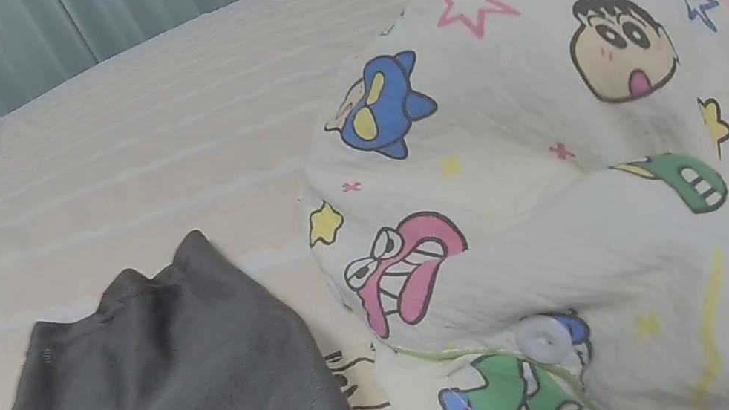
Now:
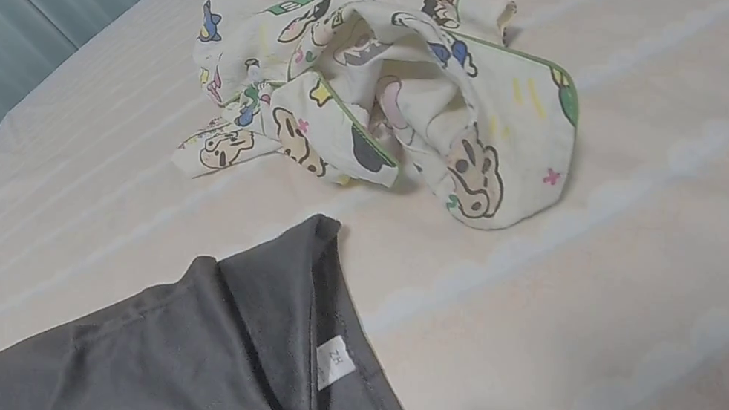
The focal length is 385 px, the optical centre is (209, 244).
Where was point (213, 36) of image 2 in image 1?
[390, 144]
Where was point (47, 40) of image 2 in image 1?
[67, 47]
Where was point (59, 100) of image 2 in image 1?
[53, 128]
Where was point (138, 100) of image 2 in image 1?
[156, 187]
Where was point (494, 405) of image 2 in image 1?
out of view
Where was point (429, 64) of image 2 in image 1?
out of view
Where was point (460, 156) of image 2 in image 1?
out of view
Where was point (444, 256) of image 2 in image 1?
out of view
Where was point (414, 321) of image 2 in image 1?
out of view
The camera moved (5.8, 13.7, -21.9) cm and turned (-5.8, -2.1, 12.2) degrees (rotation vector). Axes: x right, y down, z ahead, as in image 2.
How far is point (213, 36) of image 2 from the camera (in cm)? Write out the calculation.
Match in image 1: (390, 144)
Lens distortion: too large to triangulate
Depth ≈ 34.4 cm
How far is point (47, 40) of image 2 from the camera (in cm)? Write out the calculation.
Match in image 1: (67, 47)
Lens distortion: too large to triangulate
Depth ≈ 144.8 cm
